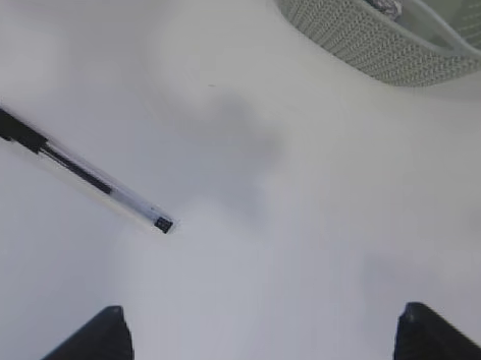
[request] How far does the pen holder near (449, 35) lie from the point of view of this shot? In centimetres, please. Just the number.
[reply] 24.8
[request] lateral delta fingertips to the pen holder near (449, 35)
In centimetres, please. Just the number. Positive means right.
[reply] +9.6
